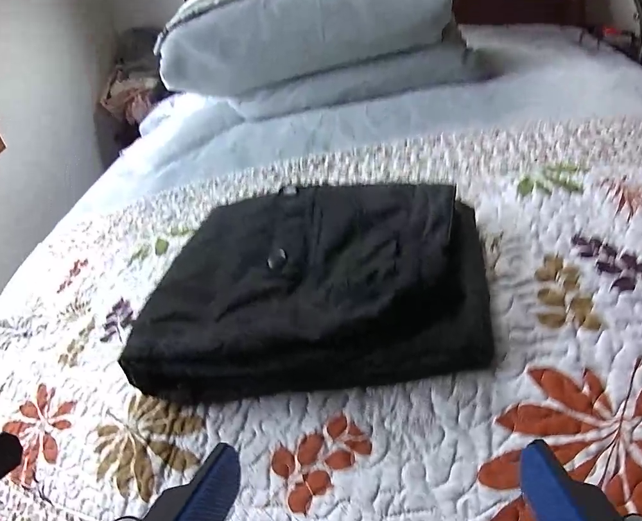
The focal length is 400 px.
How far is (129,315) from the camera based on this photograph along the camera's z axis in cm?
50.6

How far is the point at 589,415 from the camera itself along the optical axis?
20.7 cm

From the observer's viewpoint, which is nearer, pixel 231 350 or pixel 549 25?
pixel 231 350

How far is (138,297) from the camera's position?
541 millimetres

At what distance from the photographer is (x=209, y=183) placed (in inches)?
31.71

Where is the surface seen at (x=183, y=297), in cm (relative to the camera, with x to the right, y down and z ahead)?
(-13.1, 3.1, 35.8)

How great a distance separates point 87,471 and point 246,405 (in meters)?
0.203

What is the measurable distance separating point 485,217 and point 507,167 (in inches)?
5.29

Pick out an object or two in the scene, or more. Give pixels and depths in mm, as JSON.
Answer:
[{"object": "pants", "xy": [315, 291], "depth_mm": 318}]

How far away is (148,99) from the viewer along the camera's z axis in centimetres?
184.6

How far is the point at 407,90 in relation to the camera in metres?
0.910

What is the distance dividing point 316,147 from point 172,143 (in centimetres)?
57.2

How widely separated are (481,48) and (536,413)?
124.1 cm

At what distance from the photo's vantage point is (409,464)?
0.234 meters

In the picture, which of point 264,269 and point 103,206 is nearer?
point 264,269

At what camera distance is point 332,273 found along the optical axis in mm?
324

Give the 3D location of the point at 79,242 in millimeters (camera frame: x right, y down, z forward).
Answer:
(-584, -70, 826)

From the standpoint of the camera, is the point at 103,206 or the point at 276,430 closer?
the point at 276,430
